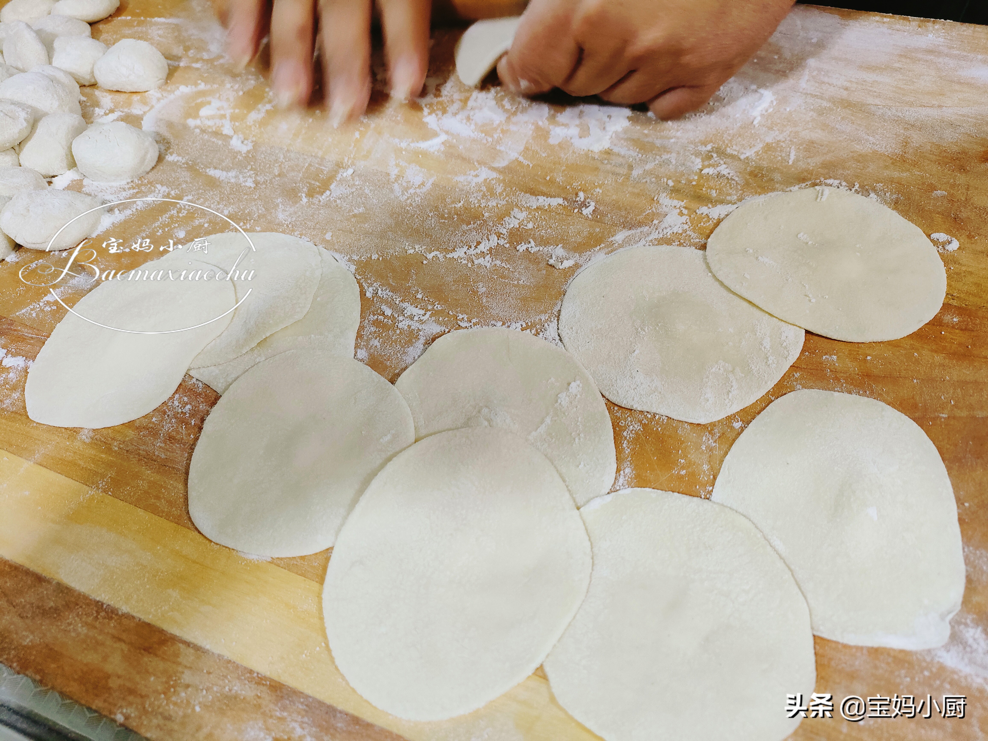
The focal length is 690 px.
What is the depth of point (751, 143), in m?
0.29
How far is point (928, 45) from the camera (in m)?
0.31
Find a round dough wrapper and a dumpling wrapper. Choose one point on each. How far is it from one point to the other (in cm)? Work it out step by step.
Round dough wrapper: at (453, 574), depth ≈ 20.5 cm
Dumpling wrapper: at (124, 358), depth ≈ 24.7 cm
Difference in the image plane ≈ 13.6 cm
Depth difference = 24.7 − 20.5 = 4.2 cm
Distance = √(difference in the image plane² + depth difference²) = √(13.6² + 4.2²) = 14.2 cm
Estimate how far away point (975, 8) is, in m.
0.32
